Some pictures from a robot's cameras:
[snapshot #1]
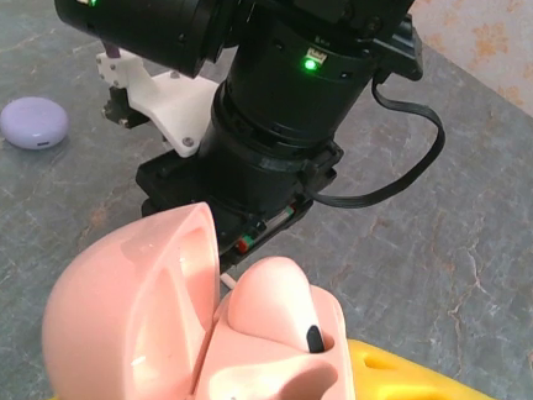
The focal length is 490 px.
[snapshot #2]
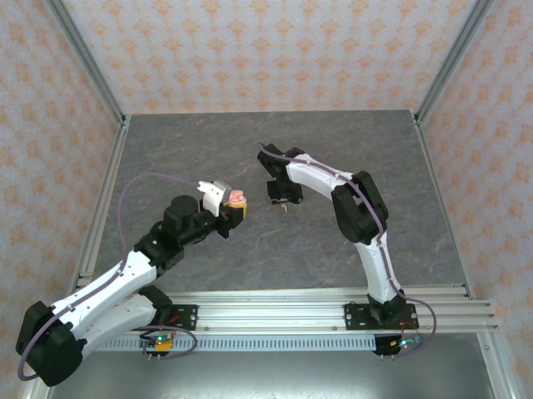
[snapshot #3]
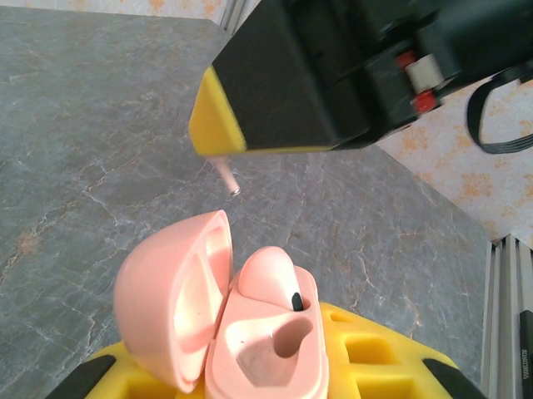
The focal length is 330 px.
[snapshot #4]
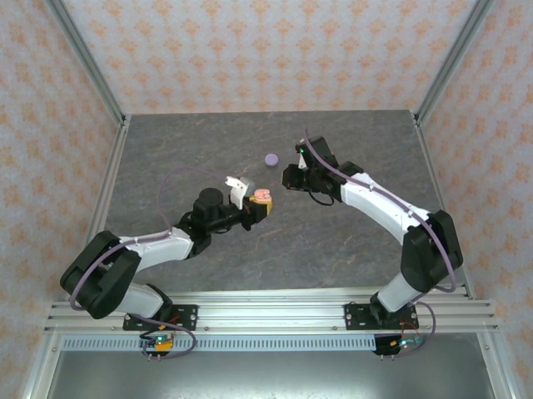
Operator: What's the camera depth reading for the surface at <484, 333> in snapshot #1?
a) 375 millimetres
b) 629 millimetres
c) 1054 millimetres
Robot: a
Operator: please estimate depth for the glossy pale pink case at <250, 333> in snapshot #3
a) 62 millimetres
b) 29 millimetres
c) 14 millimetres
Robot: a
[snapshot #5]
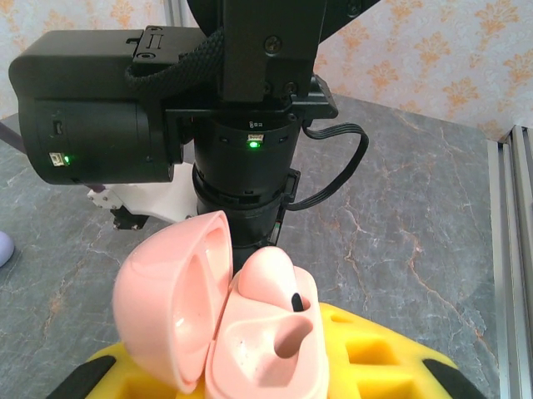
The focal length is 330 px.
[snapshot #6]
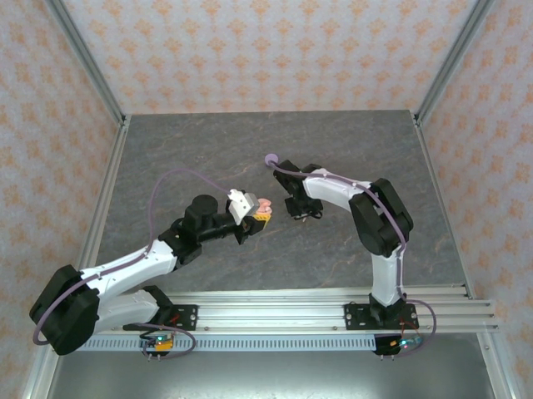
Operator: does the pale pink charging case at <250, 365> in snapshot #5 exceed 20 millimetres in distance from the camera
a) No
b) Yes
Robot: b
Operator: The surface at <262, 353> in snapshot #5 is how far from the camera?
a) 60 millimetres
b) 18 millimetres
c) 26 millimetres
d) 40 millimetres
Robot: a
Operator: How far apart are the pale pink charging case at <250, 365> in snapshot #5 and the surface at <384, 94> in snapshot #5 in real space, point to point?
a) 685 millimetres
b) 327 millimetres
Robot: a
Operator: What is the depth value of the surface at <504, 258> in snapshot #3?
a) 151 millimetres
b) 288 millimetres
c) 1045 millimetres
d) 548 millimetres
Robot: d
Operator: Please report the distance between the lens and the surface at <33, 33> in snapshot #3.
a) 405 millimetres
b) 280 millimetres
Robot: a
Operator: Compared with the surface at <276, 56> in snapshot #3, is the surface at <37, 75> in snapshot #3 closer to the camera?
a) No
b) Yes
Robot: a
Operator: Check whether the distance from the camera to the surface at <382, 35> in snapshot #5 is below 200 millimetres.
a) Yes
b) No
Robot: b
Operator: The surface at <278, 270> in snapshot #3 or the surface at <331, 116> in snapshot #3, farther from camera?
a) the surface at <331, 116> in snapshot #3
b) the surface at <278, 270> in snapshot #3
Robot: a
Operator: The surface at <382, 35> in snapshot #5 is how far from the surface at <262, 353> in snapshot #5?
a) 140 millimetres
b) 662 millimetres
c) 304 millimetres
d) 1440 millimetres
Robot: b
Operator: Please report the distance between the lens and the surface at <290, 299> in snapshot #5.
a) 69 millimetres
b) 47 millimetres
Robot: a
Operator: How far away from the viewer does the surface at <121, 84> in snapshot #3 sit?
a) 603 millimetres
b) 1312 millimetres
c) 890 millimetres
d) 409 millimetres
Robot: d
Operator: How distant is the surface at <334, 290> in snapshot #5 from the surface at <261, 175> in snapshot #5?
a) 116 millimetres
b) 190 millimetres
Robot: b
